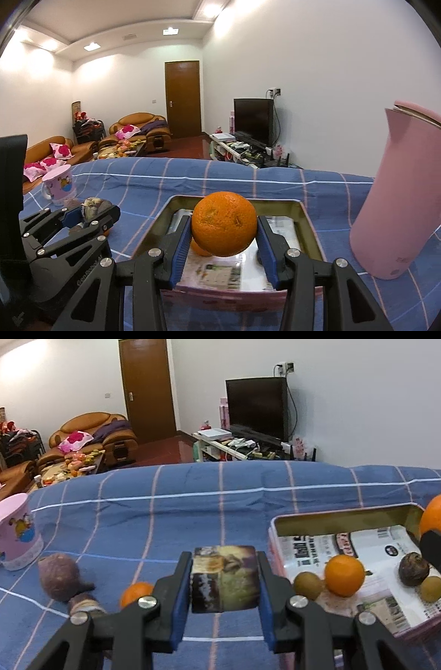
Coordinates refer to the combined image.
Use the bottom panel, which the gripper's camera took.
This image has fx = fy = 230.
> 60 millimetres of clearance, enough for the printed block at (224,578)? Write 1 for yes and 0 for no.
1
> So how far away from us is the tin tray at (342,515) in this picture? Measure in mm. Use a full sentence.
Measured from the camera, the tin tray at (342,515) is 225 millimetres away.
> Please give distance of the printed block at (224,578) from the tin tray at (342,515). Measure in mm. Use a full sentence.
The distance of the printed block at (224,578) from the tin tray at (342,515) is about 186 millimetres.
> Estimate depth: the printed block at (224,578). Measure in mm. Use a full sentence.
Seen from the camera, the printed block at (224,578) lies at a depth of 93 millimetres.
